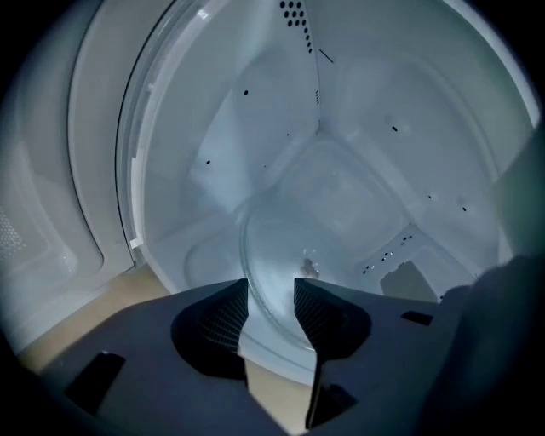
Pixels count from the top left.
How far from the camera would you say the spot at pixel x=293, y=181 is, in meters? Format: JSON
Answer: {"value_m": 0.244}
Depth reading at the spot at pixel x=325, y=226, in meters? Format: JSON
Answer: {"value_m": 0.227}
Distance of the turntable plate at x=284, y=252 from the lens, in meters? Format: JSON
Answer: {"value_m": 0.178}
i need the depth for the spot at pixel x=292, y=152
Use meters. Format: JSON
Answer: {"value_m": 0.220}
From the camera, how far is the spot at pixel x=373, y=123, in meters? Format: JSON
Answer: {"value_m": 0.123}
